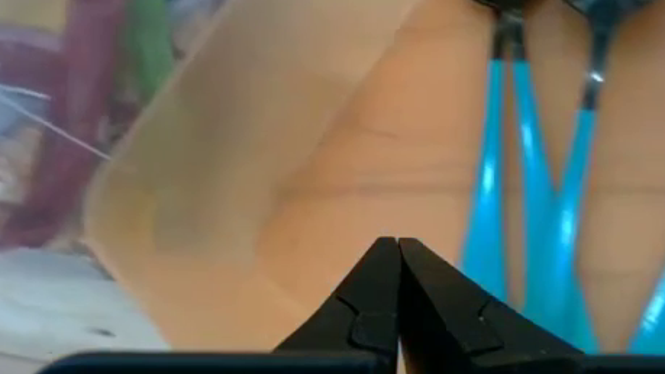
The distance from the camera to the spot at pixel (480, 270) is 6 inches.
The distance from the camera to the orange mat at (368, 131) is 7 inches.
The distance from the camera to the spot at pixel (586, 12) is 6 inches.
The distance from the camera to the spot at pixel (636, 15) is 6 inches.
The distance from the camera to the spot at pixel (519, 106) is 6 inches.
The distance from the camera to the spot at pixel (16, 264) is 10 inches.
